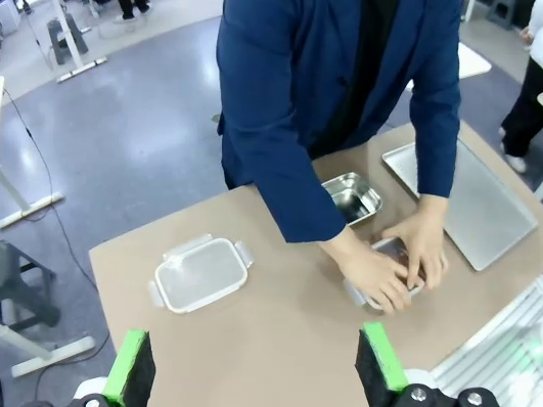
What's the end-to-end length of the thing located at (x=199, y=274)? approx. 22.5 centimetres
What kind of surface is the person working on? The person is working on a plain tan tabletop.
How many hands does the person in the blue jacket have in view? Two of the person's hands are in view.
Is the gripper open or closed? It's open.
